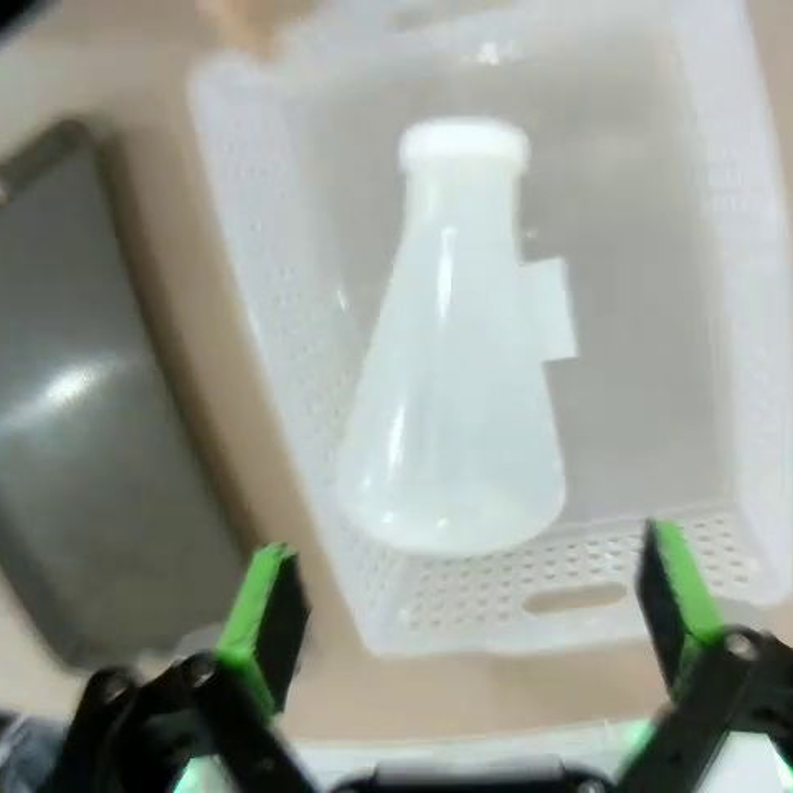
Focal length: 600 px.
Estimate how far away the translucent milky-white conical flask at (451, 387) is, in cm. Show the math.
True size ≈ 18.2 cm
Endpoints: (451, 119), (451, 555)
Apparent size = 555 − 119 = 436 px
Distance = focal length × true size / apparent size = 600 × 18.2 / 436 = 25.0 cm
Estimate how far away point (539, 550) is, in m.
0.338
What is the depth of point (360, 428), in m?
0.250
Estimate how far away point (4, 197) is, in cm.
29.6
